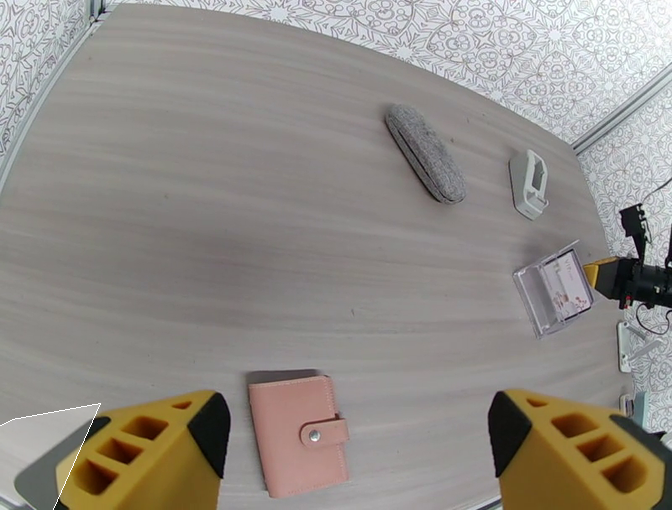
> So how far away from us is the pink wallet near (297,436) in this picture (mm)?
It's about 261 millimetres away.
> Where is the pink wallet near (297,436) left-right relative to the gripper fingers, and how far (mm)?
Best guess: 44 millimetres to the left.
